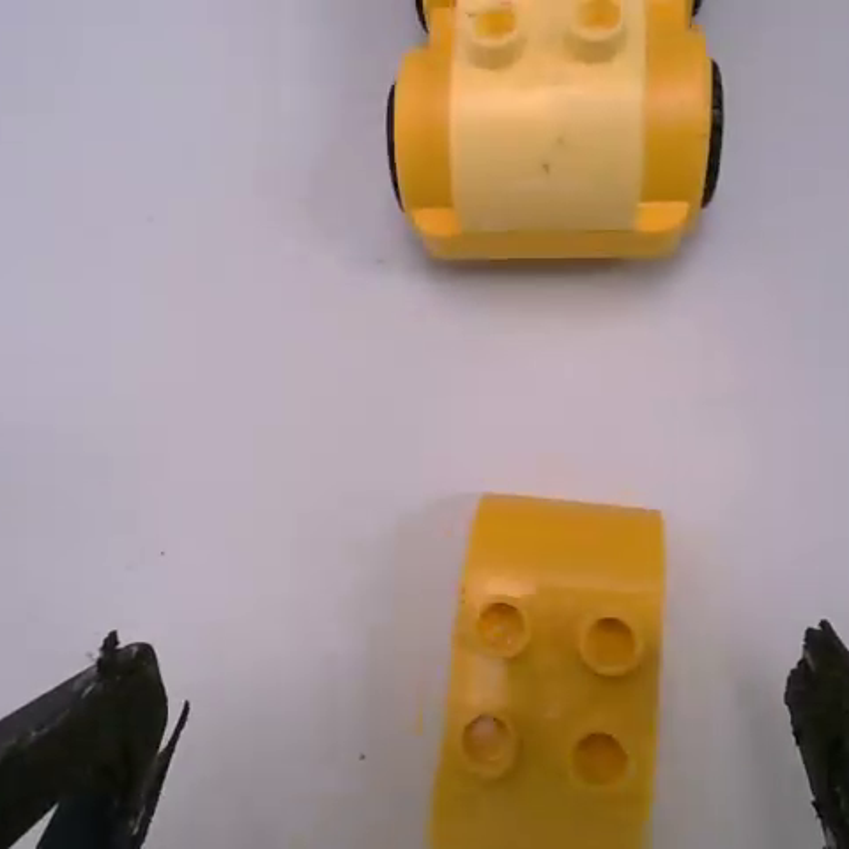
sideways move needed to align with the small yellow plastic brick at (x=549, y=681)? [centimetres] 1.2 cm right.
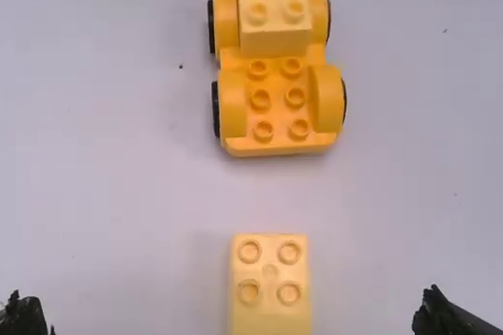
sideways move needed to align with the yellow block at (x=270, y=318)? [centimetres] 1.7 cm right.
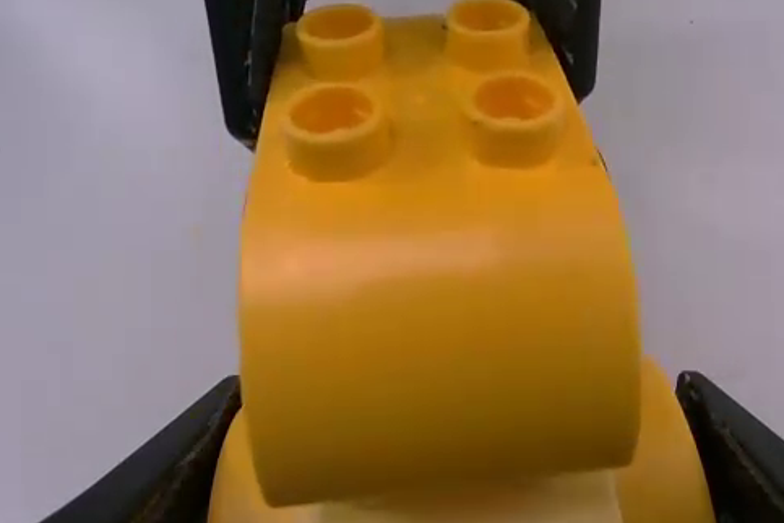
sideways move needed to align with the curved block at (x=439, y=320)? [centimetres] 0.3 cm left.
